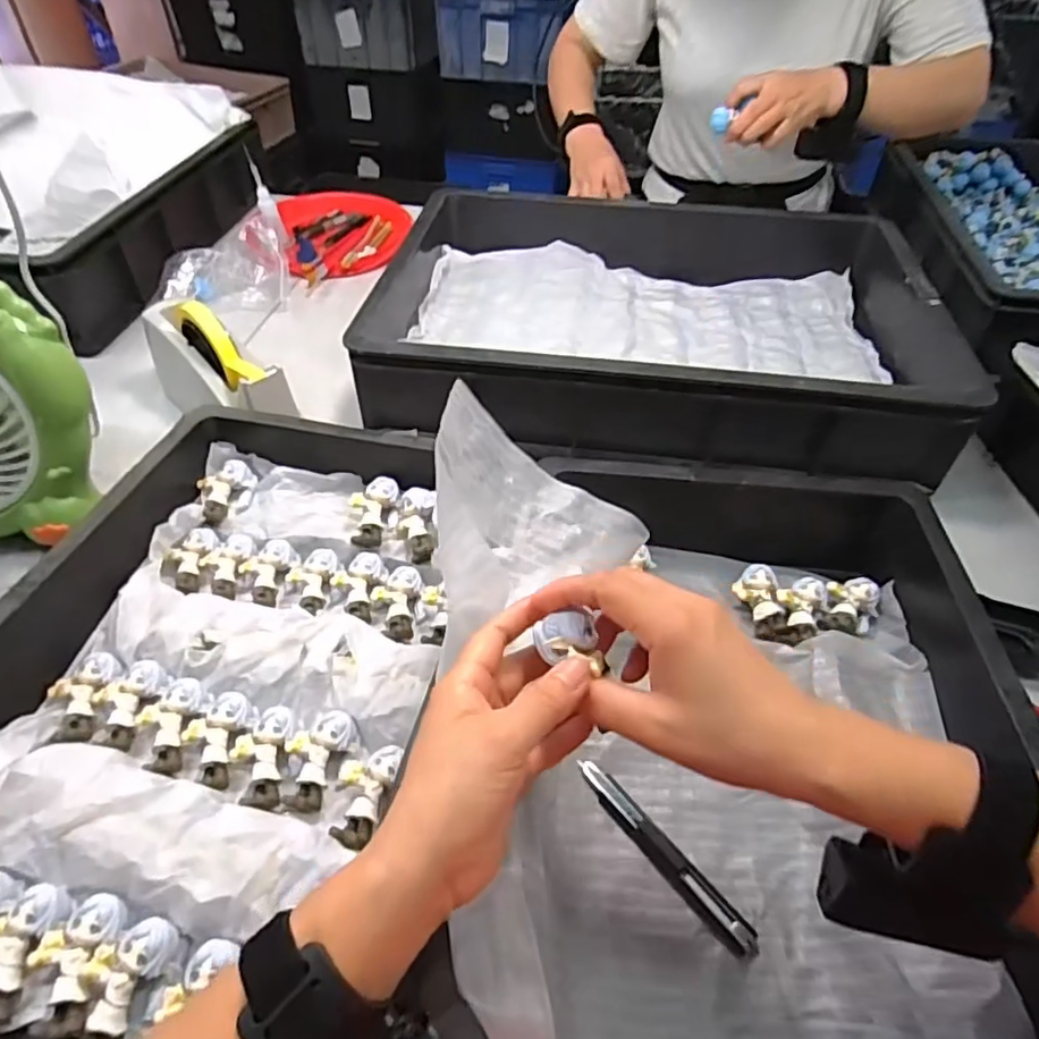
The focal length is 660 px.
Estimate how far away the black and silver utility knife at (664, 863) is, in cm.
41.1
